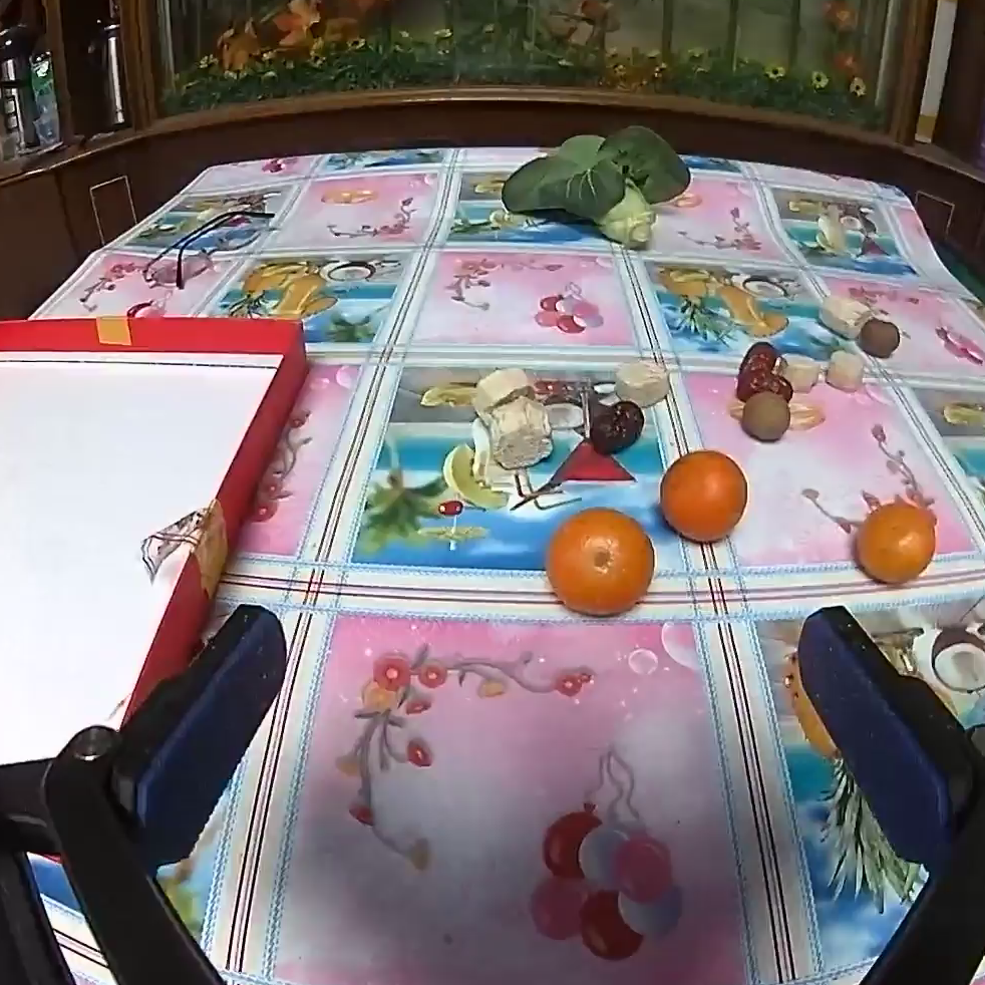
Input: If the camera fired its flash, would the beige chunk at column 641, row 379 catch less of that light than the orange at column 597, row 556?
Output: yes
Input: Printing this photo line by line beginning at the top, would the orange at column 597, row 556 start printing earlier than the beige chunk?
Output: no
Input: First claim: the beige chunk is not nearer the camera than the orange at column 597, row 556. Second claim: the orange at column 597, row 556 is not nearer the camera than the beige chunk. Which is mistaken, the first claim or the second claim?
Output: the second claim
